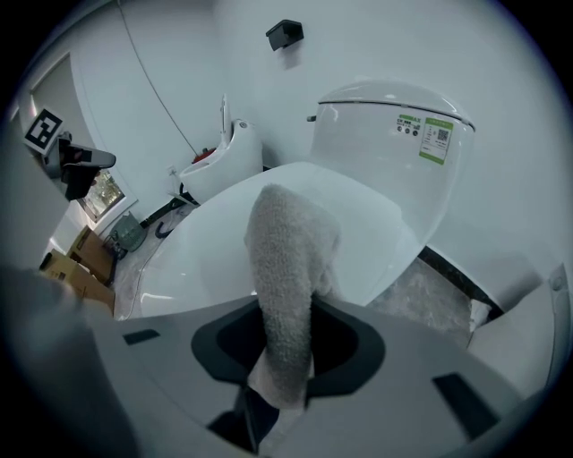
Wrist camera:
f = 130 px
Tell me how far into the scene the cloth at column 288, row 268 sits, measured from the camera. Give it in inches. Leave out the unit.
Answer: 3.3
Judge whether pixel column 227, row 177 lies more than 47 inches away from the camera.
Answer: No
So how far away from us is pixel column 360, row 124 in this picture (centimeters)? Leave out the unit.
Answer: 24.1
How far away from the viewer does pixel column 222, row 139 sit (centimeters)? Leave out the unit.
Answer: 94.4
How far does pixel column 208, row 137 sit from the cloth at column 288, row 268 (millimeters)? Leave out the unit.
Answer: 1746
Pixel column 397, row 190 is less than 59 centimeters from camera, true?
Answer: Yes
